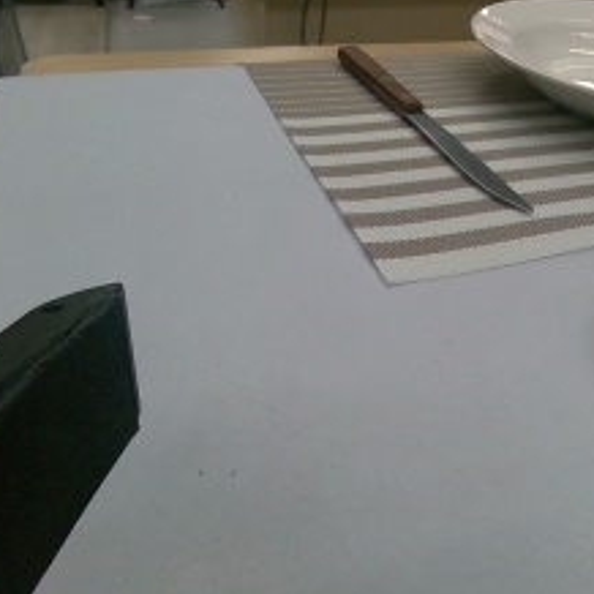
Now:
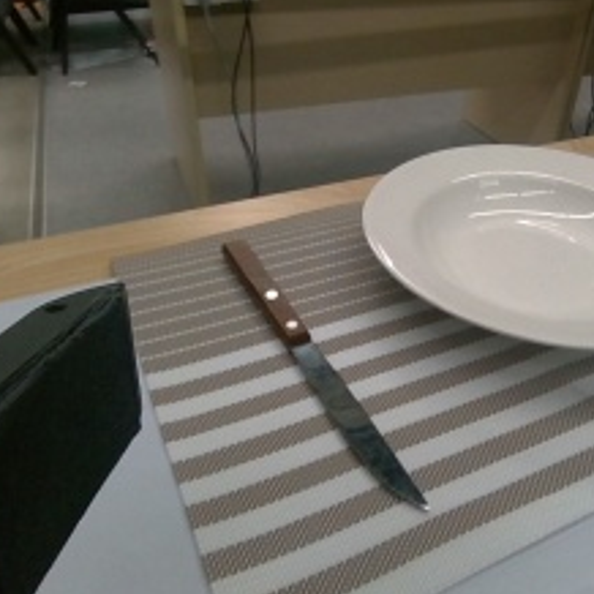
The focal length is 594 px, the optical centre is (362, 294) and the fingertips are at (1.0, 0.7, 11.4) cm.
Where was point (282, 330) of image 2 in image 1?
[398, 102]
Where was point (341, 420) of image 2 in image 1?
[455, 159]
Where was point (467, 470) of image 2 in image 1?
[565, 198]
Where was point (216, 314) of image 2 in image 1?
[336, 94]
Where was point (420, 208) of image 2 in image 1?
[524, 33]
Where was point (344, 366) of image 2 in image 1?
[454, 133]
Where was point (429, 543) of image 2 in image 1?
[536, 231]
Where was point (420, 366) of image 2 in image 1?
[521, 140]
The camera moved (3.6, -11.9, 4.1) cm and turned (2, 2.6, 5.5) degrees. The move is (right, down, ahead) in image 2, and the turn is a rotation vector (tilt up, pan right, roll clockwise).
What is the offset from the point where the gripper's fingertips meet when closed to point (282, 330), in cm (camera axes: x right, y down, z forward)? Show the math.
In image 1: (398, 102)
Lens distortion: small
Corrected for the turn = (398, 102) rotated by (-2, -2.6, -5.5) degrees = (353, 124)
Shift in y = 124 − 330 = -206 px
Pixels from centre = 124 − 294 = -170 px
Depth = (focal length × move down − pixels from centre × move ahead) ÷ shift = (594 × (-11.9) − (-170) × 4.1) ÷ (-206) = (-7068.6 − (-697)) ÷ (-206) = -6371.6 ÷ (-206) = 30.9 cm
Right of the camera = (x − centre x) × depth ÷ focal length = (282 − 362) × 30.9 ÷ 594 = -4.2 cm
Down from the camera = (y − centre y) × depth ÷ focal length = (330 − 294) × 30.9 ÷ 594 = 1.9 cm
Offset = (right, down, depth) − fingertips = (-4.2, 1.9, 30.9) − (1.0, 0.7, 11.4) = (-5.2, 1.2, 19.5) cm
Between the fingers? no
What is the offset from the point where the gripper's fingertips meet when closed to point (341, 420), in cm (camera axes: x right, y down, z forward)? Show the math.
In image 1: (455, 159)
Lens distortion: small
Corrected for the turn = (455, 159) rotated by (-2, -2.6, -5.5) degrees = (415, 174)
Shift in y = 174 − 420 = -246 px
Pixels from centre = 174 − 294 = -120 px
Depth = (focal length × move down − pixels from centre × move ahead) ÷ shift = (594 × (-11.9) − (-120) × 4.1) ÷ (-246) = (-7068.6 − (-492)) ÷ (-246) = -6576.6 ÷ (-246) = 26.7 cm
Right of the camera = (x − centre x) × depth ÷ focal length = (341 − 362) × 26.7 ÷ 594 = -0.9 cm
Down from the camera = (y − centre y) × depth ÷ focal length = (420 − 294) × 26.7 ÷ 594 = 5.7 cm
Offset = (right, down, depth) − fingertips = (-0.9, 5.7, 26.7) − (1.0, 0.7, 11.4) = (-1.9, 5.0, 15.3) cm
Between the fingers? no
